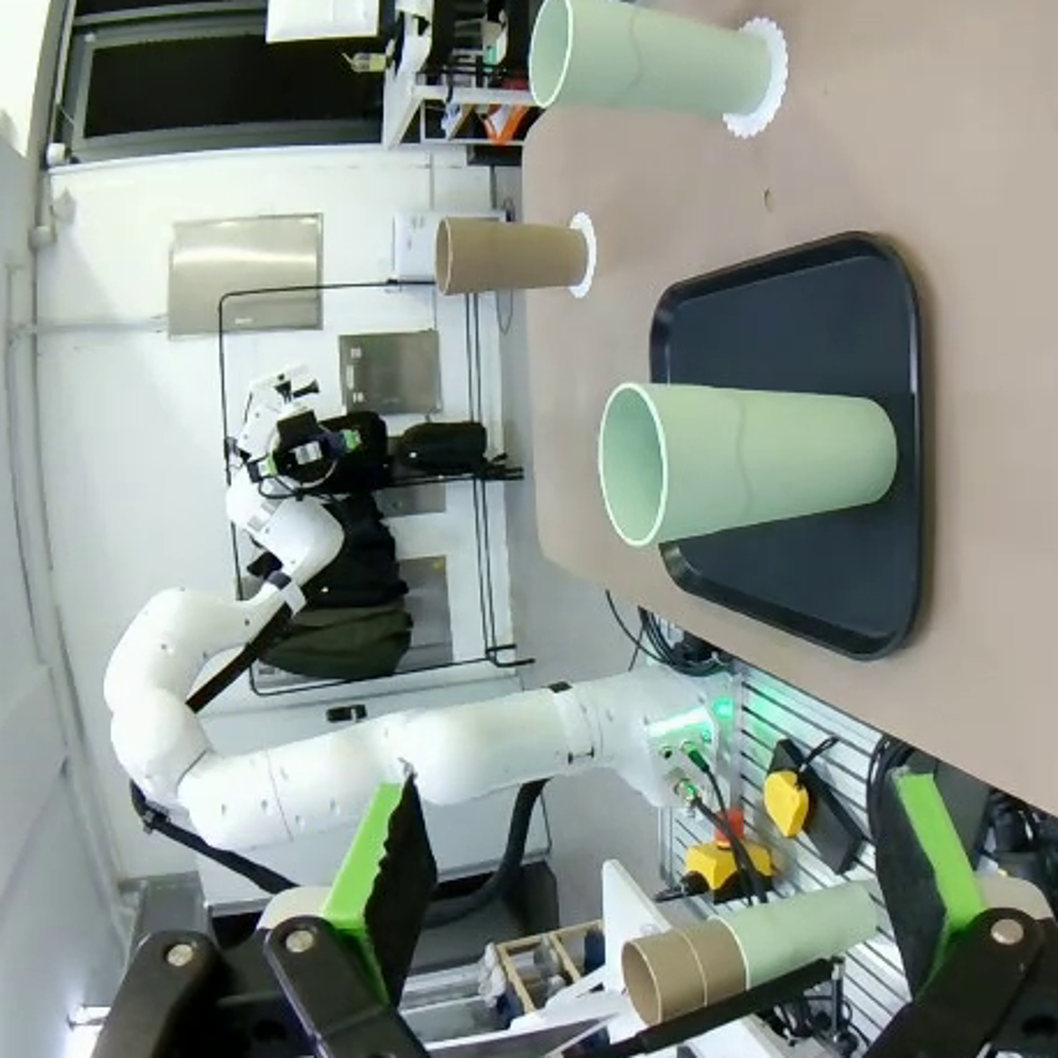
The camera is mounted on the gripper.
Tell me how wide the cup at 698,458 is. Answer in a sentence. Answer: For the cup at 698,458, the width is 7.1 cm.
